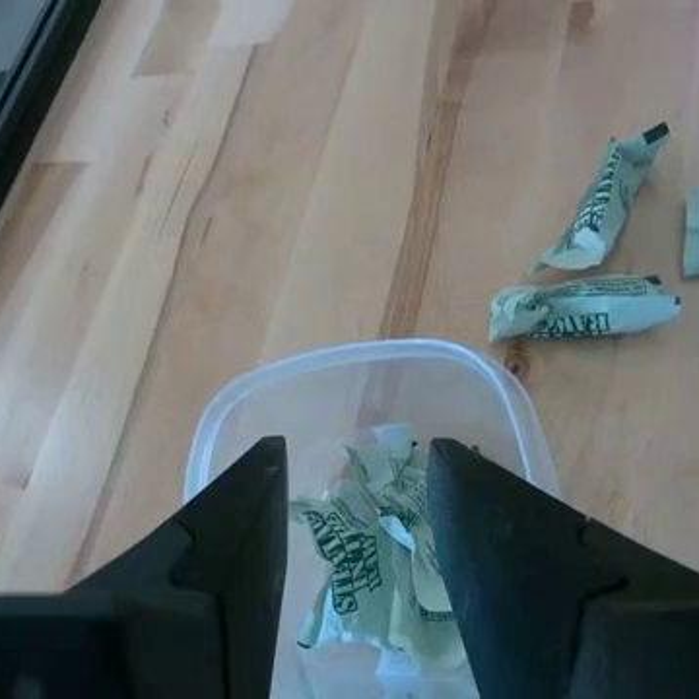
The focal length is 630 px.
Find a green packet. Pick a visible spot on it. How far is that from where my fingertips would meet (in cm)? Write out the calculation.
Where the fingertips would meet: at (360, 465), depth ~ 11.0 cm
Green packet: at (597, 307), depth ~ 18.4 cm
Ahead = object depth - fingertip depth = 18.4 - 11.0 = 7.4 cm
Right of the fingertips ~ 7.7 cm
Down from the fingertips ~ -3.3 cm
Distance = sqrt(ahead**2 + right**2 + down**2) = sqrt(7.4**2 + 7.7**2 + (-3.3)**2) = 11.2 cm
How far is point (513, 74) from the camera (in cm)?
24.1
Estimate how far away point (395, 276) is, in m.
0.227
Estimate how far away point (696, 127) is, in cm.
20.4
